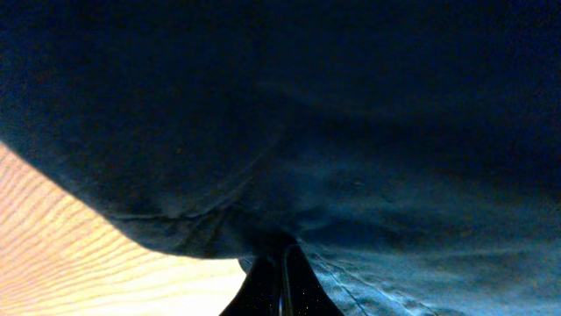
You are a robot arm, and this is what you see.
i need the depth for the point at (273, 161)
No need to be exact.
10 centimeters.
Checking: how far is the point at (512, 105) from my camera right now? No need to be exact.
7 centimeters.
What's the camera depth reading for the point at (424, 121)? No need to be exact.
8 centimeters.
